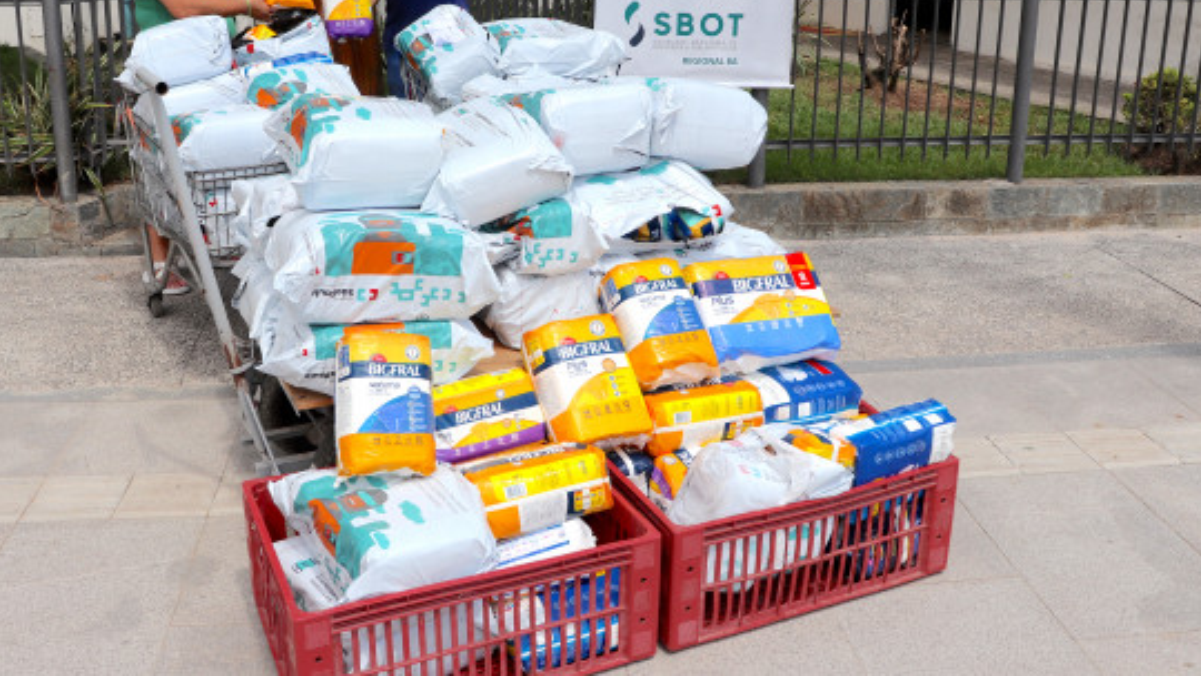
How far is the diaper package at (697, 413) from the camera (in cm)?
322.7
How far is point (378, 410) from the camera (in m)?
2.781
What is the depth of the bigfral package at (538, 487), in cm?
286.1
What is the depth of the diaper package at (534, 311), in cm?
350.4
